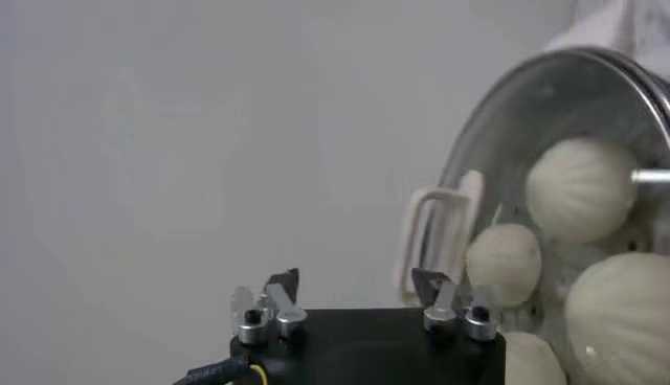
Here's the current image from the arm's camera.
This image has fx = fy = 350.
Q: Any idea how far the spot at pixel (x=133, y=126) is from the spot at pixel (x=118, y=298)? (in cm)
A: 27.7 centimeters
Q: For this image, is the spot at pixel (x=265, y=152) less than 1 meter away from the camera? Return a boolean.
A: true
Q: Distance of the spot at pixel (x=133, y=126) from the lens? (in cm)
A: 53.7 centimeters
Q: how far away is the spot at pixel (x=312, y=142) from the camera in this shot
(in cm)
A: 54.5 centimeters
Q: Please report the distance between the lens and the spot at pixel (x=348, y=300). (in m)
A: 0.562 meters
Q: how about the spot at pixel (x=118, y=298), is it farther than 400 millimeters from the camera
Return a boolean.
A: true
